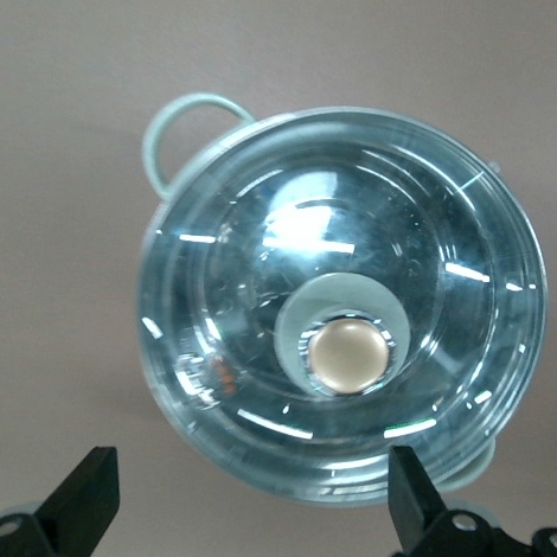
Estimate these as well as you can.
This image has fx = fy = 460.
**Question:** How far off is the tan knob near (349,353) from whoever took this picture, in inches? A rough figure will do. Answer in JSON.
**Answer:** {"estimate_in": 9}

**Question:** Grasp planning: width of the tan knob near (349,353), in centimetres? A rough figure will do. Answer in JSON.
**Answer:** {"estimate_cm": 4}

